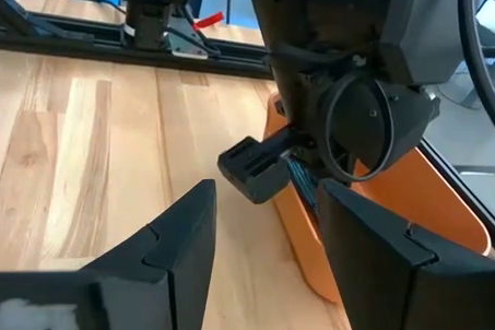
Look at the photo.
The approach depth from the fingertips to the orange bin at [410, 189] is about 21 cm.
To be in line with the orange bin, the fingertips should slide 15 cm right.
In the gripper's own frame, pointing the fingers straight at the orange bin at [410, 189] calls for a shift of 15 cm right and 11 cm down.
